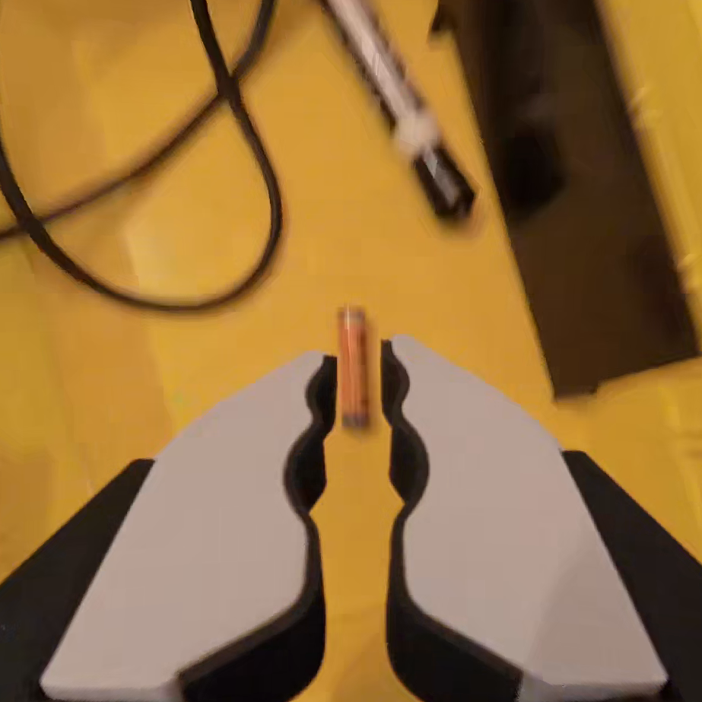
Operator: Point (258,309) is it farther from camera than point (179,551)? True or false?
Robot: true
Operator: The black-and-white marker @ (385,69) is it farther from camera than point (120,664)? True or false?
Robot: true
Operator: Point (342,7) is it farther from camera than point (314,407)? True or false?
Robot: true
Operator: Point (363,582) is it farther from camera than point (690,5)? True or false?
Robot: true
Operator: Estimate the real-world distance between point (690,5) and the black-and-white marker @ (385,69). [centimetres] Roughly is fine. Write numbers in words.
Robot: eleven centimetres
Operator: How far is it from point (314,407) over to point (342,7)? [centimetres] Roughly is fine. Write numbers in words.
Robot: eighteen centimetres
